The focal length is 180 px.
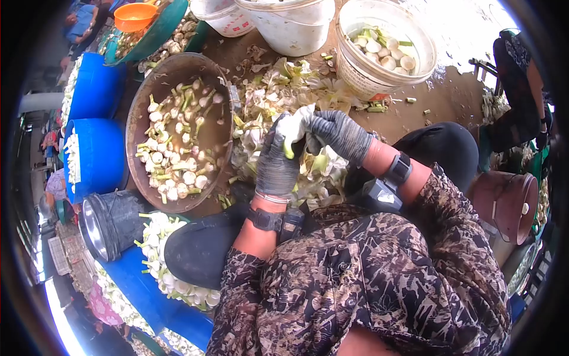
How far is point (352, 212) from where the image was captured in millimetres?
337

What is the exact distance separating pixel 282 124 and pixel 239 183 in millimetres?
456

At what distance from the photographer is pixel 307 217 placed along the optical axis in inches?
14.27

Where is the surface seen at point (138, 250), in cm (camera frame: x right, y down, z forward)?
(-70.7, 33.1, 61.6)

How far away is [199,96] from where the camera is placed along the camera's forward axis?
2.065 feet

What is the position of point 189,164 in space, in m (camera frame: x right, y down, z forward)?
(-0.396, -0.071, 0.675)

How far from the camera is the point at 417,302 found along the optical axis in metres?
0.114

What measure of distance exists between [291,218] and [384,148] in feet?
0.636

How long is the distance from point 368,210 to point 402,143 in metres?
0.168

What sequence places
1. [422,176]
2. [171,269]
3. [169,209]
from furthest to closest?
[169,209] → [171,269] → [422,176]

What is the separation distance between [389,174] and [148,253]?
952 millimetres

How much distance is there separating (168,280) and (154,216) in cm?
28.5

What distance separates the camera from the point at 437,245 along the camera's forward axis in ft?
0.628

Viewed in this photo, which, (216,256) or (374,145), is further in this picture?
(216,256)

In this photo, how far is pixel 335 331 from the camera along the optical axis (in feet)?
0.443

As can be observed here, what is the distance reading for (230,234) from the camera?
1.323 ft

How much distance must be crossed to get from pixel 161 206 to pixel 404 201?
2.655ft

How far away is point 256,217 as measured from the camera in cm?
32.5

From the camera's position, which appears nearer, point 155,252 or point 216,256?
point 216,256

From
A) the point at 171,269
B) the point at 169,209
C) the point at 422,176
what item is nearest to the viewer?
the point at 422,176

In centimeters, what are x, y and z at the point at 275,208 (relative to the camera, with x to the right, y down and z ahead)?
(-2.0, 5.1, 33.4)

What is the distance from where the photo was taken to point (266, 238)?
0.334 meters

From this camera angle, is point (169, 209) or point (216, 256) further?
point (169, 209)
